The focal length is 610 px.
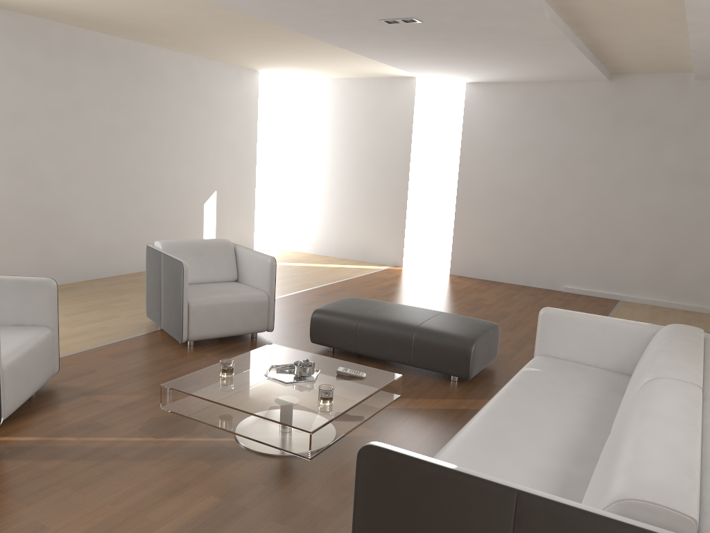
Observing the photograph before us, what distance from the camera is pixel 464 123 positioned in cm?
798

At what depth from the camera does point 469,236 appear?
26.7 ft

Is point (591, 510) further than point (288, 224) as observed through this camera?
No

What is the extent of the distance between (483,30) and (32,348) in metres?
3.91

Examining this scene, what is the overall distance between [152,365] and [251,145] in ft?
16.8

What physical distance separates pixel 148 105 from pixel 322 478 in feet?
18.1

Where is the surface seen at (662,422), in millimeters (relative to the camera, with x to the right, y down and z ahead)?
(951, 481, 1902)

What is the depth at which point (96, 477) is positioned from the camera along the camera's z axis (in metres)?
2.72

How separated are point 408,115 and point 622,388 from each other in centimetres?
587

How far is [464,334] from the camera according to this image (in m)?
4.15

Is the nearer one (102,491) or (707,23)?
(102,491)

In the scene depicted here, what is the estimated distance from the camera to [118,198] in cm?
686

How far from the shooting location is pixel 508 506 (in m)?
1.55

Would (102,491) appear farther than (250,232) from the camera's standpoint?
No

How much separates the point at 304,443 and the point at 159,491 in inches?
25.5

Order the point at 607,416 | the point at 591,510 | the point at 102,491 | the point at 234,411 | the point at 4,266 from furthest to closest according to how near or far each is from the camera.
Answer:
1. the point at 4,266
2. the point at 234,411
3. the point at 607,416
4. the point at 102,491
5. the point at 591,510

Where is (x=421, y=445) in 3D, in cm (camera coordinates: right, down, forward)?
(35, 94, 321)

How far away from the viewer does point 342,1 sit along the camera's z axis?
420 cm

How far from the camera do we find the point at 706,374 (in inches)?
101

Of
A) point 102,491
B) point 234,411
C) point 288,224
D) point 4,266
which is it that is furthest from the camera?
point 288,224

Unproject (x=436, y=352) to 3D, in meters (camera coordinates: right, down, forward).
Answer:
(0.55, 0.58, 4.14)

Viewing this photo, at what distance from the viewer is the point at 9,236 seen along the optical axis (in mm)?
5827

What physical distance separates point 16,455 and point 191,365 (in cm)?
143
